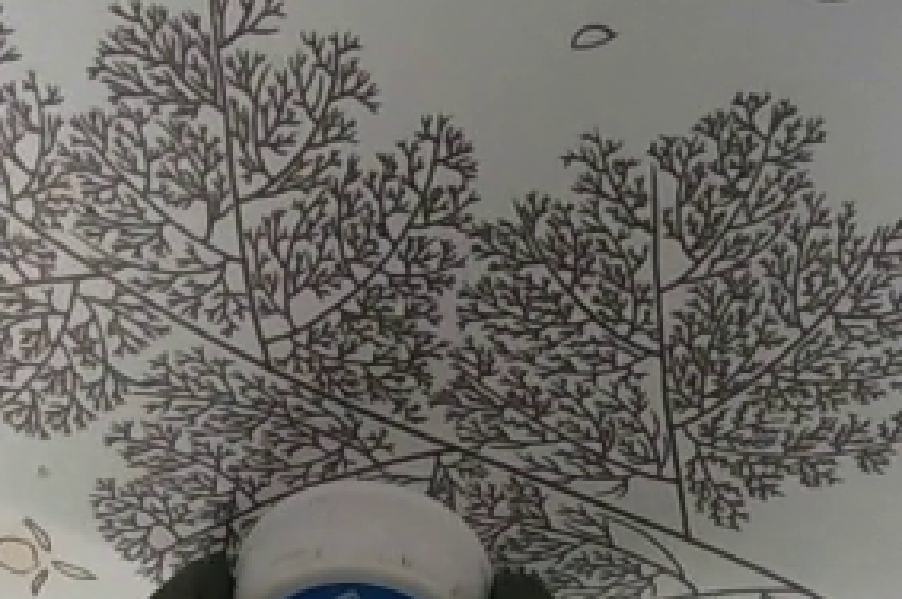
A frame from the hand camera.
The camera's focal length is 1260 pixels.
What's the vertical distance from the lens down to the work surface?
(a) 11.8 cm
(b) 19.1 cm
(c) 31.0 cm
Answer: (a)
